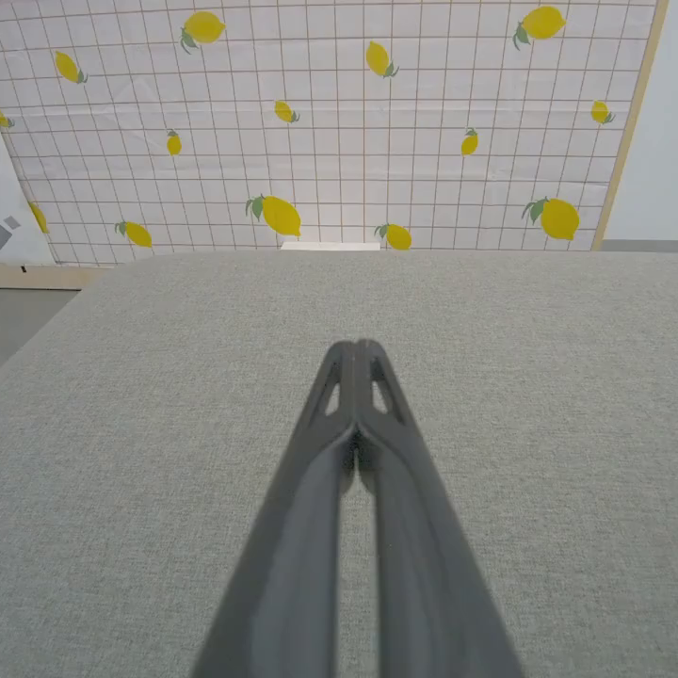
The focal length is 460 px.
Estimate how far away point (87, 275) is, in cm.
113.9
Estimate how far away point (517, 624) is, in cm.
19.1
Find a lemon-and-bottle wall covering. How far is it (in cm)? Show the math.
Pixel: (233, 125)
Endpoints: (4, 132), (622, 132)
Span in the image = 622 - 4 = 618 px
Actual span ≈ 123.6 cm
Distance = focal length * actual span / span in the image = 460 * 123.6 / 618 = 92.0 cm
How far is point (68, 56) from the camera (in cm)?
84.7
